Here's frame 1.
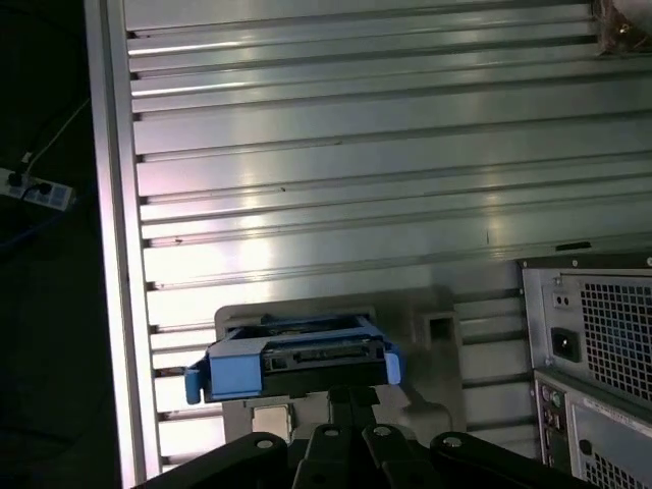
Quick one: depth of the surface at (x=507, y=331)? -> roughly 0.378 metres
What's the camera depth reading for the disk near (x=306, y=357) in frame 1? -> roughly 0.220 metres
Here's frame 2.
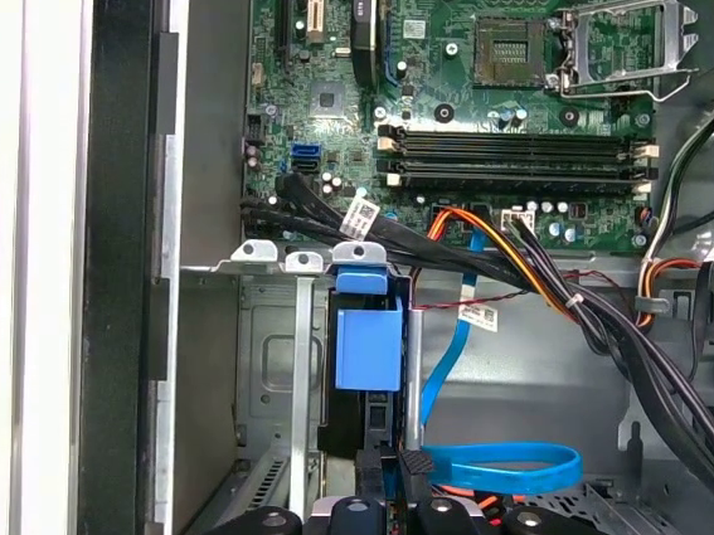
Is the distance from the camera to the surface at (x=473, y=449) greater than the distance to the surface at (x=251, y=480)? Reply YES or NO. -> NO
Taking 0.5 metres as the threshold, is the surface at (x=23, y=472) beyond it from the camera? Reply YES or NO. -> NO
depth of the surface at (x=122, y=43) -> roughly 0.151 metres
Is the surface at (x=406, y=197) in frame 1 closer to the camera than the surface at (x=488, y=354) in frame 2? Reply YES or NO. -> NO
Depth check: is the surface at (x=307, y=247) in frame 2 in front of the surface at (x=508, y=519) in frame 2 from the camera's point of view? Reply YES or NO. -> NO
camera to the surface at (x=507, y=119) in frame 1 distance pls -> roughly 0.387 metres
